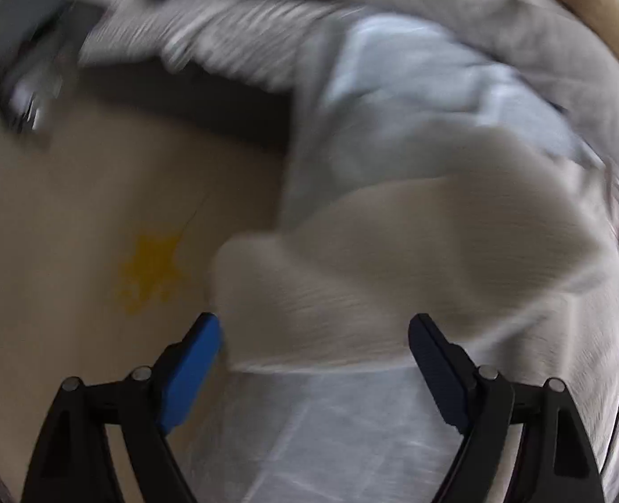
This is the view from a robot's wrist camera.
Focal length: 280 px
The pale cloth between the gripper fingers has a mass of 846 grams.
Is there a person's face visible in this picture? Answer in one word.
No
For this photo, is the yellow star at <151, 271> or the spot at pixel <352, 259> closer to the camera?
The spot at pixel <352, 259>.
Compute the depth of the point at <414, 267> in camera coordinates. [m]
0.183 metres.
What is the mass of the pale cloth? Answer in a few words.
846 grams
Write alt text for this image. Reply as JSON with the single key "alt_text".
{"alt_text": "Blurry view past two black gripper fingers of a pale cloth lying on bluish-grey fabric, with a star-shaped mark on the beige surface to the left."}
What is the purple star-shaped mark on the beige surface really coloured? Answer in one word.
Yellow
